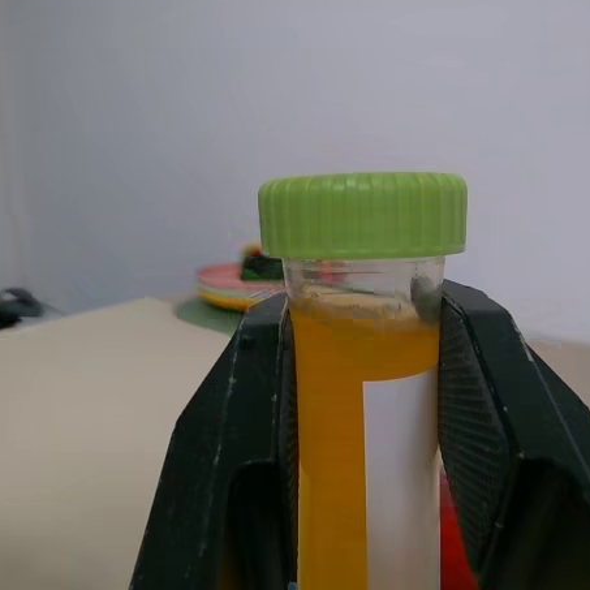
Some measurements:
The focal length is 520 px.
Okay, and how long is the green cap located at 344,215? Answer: about 1.2 inches
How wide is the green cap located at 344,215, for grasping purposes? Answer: about 0.5 inches
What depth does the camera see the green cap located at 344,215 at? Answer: about 2.8 inches
